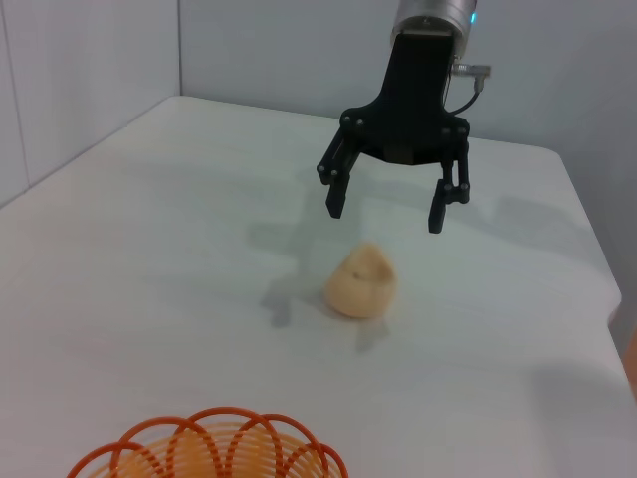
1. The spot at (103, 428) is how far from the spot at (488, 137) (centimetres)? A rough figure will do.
70
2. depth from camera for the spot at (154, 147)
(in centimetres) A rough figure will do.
76
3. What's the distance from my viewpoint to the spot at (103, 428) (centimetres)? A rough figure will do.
37
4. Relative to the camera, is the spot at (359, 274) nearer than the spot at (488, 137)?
Yep.
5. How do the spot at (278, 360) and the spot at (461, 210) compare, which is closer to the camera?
spot at (278, 360)
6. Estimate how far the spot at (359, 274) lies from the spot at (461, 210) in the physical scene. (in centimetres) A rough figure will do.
24
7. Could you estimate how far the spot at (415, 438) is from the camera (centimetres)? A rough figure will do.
38
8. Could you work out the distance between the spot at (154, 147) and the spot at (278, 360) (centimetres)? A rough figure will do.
42
